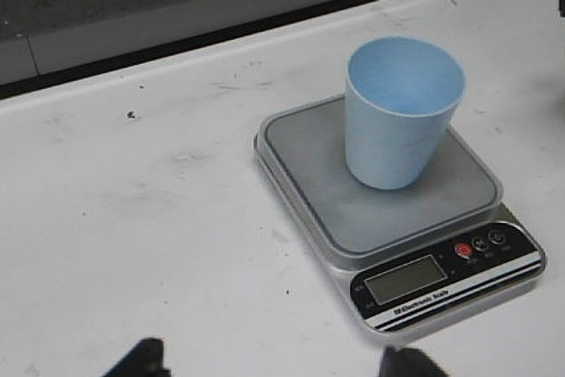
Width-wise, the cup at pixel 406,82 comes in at 7 centimeters.
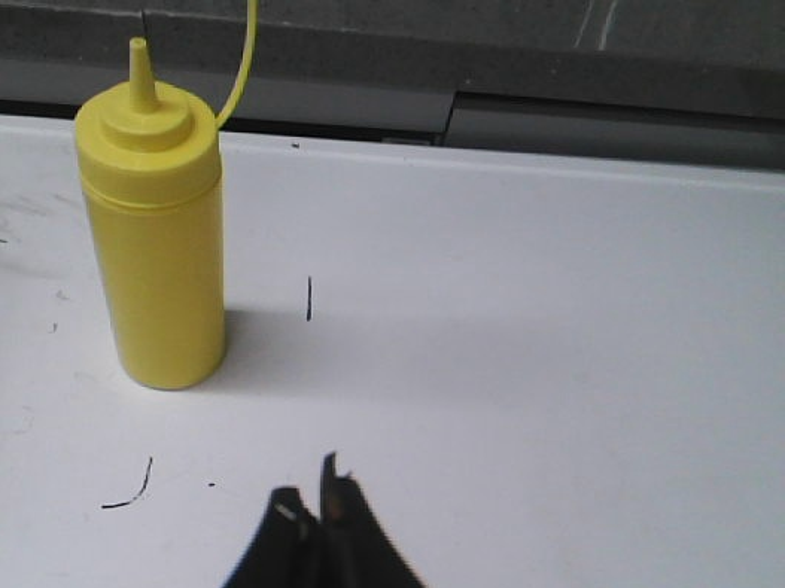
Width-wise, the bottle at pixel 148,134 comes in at 6 centimeters.
